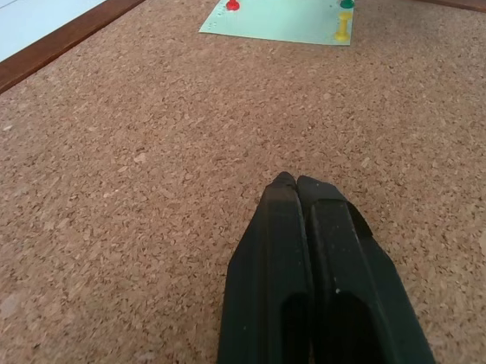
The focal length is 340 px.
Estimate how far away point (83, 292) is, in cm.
8.9
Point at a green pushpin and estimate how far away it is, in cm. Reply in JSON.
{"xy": [346, 3], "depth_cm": 18.5}
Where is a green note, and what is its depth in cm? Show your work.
Location: (282, 17)
Edges: (213, 10), (338, 21)
Size in the image = sqrt((338 - 213)^2 + (21 - 10)^2) = 125 px
Actual size ≈ 6.8 cm
Depth = focal length * actual size / size in the image = 340 * 6.8 / 125 = 18.5 cm
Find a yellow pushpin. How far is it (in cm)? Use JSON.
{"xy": [342, 35], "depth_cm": 16.6}
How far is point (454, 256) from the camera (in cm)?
9.3
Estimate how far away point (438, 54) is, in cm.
15.5
